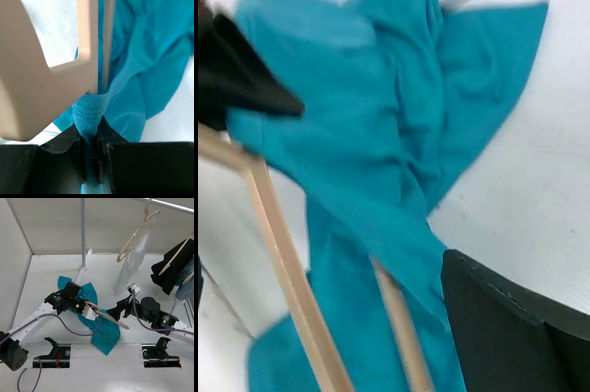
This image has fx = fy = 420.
Relative to the end effector, the t-shirt at x=375, y=152 falls on the right.
